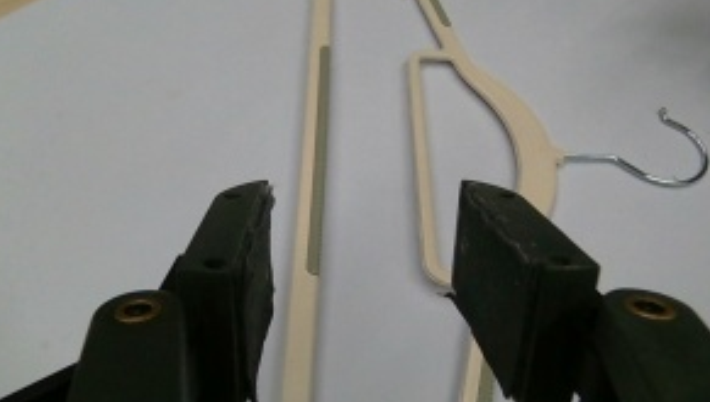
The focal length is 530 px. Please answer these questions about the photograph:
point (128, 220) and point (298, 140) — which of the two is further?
point (298, 140)

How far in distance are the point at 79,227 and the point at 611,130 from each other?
0.28 meters

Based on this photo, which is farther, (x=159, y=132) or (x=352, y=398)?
(x=159, y=132)

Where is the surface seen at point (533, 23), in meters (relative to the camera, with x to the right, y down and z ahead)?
(0.112, -0.112, 0.344)

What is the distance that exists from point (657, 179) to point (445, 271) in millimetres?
125

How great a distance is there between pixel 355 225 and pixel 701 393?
0.645 ft

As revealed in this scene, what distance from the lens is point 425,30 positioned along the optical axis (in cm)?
33.7

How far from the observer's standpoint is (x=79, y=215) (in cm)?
24.9

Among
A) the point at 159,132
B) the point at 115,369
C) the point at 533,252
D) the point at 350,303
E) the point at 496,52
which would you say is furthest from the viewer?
the point at 496,52

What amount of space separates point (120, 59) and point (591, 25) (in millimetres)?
292

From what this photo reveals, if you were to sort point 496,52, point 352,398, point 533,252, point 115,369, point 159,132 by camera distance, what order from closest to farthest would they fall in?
1. point 115,369
2. point 533,252
3. point 352,398
4. point 159,132
5. point 496,52

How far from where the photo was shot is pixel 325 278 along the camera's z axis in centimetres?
23.5

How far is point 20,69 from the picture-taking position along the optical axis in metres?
0.31

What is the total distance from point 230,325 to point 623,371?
0.05 m

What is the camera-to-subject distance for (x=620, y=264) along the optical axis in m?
0.24

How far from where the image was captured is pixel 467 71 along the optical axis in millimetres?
313

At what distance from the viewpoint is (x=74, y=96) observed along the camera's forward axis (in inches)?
11.62

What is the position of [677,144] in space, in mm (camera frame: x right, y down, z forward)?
(171, -29, 289)

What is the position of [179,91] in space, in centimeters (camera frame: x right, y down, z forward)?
(-10.0, -6.2, 30.0)

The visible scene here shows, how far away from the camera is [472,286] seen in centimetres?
10.1

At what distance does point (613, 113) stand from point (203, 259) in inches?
11.08

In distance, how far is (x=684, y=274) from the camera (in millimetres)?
244
